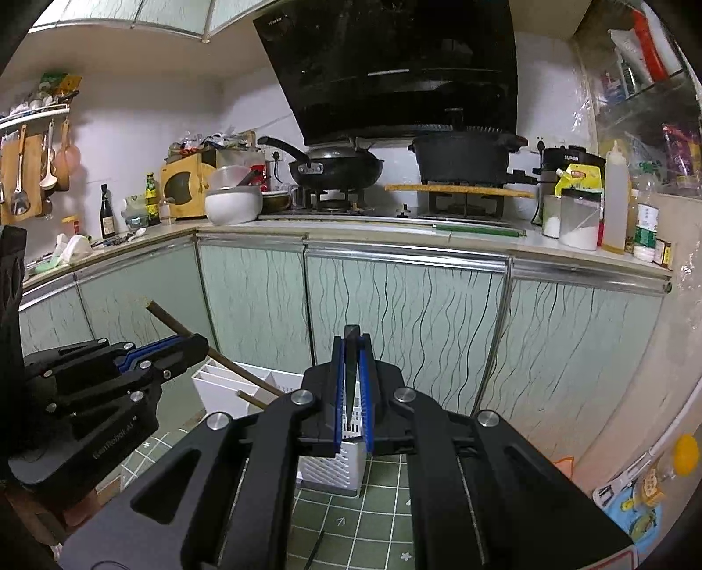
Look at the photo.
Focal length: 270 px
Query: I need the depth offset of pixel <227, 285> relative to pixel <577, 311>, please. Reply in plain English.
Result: 41.3 cm more distance.
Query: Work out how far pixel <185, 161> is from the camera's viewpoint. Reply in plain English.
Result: It's about 96.0 cm away.
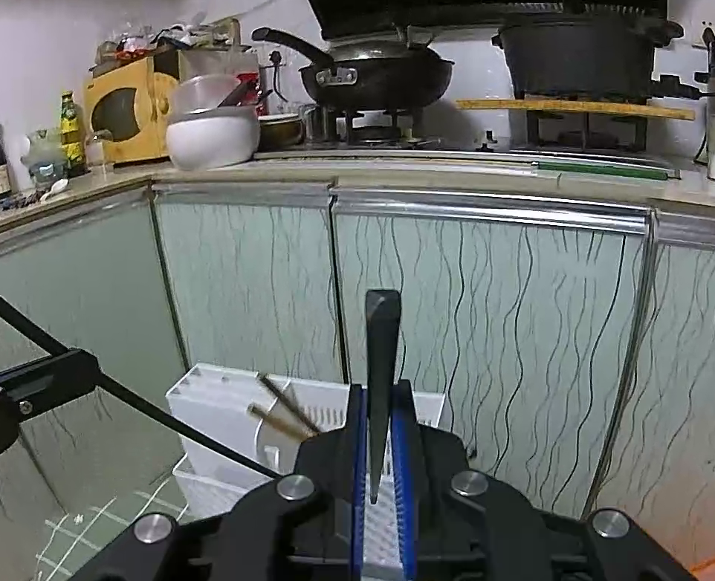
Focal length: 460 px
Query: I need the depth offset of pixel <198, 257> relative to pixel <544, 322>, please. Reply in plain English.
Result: 30.0 cm more distance.
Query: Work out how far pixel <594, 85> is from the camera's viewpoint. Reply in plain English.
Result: It's about 61.0 cm away.
